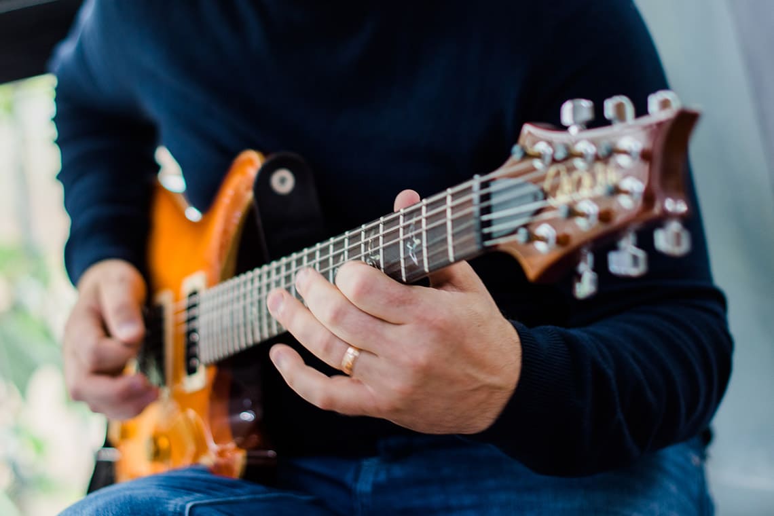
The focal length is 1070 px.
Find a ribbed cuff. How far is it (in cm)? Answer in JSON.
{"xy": [534, 397], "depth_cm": 71.6}
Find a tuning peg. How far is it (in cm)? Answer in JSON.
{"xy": [585, 277], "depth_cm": 63.6}
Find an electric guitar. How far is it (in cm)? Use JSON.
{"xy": [400, 244], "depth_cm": 71.2}
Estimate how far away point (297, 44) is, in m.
0.97
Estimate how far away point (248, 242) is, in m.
0.96
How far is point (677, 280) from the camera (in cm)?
81.6
